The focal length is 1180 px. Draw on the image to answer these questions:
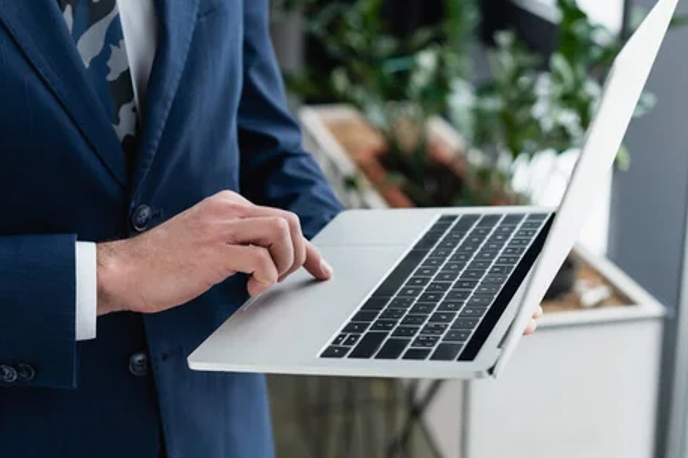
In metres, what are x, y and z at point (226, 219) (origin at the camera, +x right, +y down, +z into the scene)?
(-0.10, -0.01, 1.02)

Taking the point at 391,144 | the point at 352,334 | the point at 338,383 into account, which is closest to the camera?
the point at 352,334

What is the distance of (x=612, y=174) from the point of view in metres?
2.55

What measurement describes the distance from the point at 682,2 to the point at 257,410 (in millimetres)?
1173

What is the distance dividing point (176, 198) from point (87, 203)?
10 cm

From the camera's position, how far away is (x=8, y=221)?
1.09 m

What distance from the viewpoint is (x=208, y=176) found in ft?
4.00

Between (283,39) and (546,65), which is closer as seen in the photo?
(546,65)

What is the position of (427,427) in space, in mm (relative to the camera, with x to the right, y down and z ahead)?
(165, 393, 2359)

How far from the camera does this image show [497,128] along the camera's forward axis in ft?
7.94

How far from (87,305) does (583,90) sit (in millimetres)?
1376

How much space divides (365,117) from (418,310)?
197cm

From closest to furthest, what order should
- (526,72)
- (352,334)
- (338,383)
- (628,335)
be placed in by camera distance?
(352,334) → (628,335) → (526,72) → (338,383)

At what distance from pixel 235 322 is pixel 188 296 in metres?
0.05

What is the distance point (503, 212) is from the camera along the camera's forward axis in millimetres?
1310

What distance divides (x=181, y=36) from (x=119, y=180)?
15cm

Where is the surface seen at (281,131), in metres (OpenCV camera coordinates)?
(-0.07, -0.12, 1.40)

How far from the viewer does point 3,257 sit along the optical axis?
1.02m

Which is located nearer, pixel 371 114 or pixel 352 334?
pixel 352 334

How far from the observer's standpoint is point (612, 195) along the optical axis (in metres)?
2.57

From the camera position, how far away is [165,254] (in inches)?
40.4

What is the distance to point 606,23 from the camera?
2.71 metres

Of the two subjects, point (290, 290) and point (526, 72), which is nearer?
point (290, 290)
